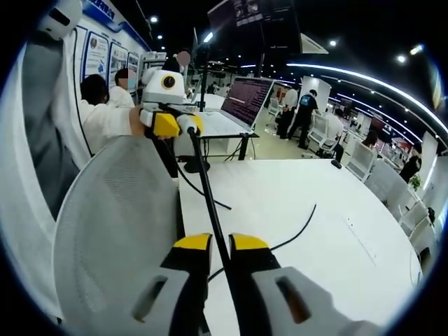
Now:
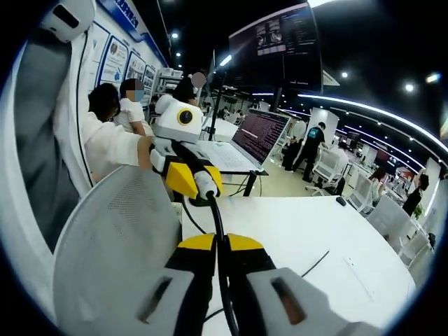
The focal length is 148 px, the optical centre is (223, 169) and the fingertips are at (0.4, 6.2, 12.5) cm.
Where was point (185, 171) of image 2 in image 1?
[169, 118]
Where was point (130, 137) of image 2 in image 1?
[122, 110]
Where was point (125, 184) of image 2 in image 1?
[121, 152]
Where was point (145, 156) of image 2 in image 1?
[136, 124]
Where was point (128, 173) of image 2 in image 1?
[123, 142]
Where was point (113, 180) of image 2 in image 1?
[109, 149]
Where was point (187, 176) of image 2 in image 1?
[171, 120]
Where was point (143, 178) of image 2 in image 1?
[138, 145]
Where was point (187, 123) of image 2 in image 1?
[170, 87]
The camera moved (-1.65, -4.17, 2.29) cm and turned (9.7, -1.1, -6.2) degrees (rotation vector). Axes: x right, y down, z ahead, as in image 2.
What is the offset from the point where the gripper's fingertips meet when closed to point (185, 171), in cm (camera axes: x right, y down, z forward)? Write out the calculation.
Match in image 1: (169, 118)
Lens distortion: too large to triangulate
Depth by eye ~ 15.5 cm
Right of the camera ~ -4.1 cm
Down from the camera ~ 0.3 cm
Offset = (right, down, depth) - fingertips = (-4.1, 0.3, 15.5) - (0.4, 6.2, 12.5) = (-4.5, -5.9, 3.0) cm
Would closing now pinch that exact spot? no
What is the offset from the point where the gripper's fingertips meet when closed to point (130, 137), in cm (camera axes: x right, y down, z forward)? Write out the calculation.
Match in image 1: (122, 110)
Lens distortion: too large to triangulate
Depth by eye ~ 25.4 cm
Right of the camera ~ -19.0 cm
Down from the camera ~ -6.4 cm
Offset = (right, down, depth) - fingertips = (-19.0, -6.4, 25.4) - (0.4, 6.2, 12.5) = (-19.4, -12.6, 12.9) cm
Would closing now pinch that exact spot? no
